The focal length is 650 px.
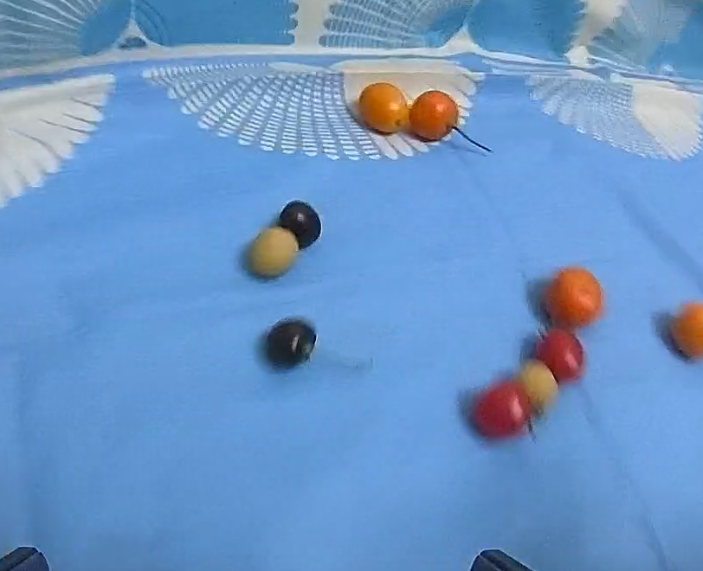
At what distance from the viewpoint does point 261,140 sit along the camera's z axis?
445 mm

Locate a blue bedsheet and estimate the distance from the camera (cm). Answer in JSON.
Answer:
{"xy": [196, 480], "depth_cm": 28.5}

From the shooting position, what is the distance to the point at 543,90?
566mm

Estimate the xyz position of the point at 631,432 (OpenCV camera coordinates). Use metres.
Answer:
(0.169, 0.080, 0.351)

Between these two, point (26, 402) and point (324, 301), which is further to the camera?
point (324, 301)

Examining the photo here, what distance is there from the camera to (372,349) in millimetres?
352

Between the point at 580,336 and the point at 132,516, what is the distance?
0.932ft

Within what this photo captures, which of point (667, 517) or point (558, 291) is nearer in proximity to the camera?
point (667, 517)

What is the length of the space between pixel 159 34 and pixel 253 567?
1.320 ft

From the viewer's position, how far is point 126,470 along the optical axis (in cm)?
28.1

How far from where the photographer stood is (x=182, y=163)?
41.8 centimetres

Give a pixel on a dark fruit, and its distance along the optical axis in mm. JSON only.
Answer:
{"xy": [301, 222], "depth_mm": 375}

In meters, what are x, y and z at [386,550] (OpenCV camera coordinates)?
(0.018, 0.122, 0.281)

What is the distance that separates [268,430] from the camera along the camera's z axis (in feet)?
1.01

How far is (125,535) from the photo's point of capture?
0.26 m

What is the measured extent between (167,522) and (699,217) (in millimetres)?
489

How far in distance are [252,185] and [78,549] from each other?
0.25 m

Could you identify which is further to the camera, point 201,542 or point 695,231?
point 695,231

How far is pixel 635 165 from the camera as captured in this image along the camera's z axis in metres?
0.53

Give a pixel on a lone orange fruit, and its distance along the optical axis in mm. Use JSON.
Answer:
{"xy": [698, 329], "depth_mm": 387}
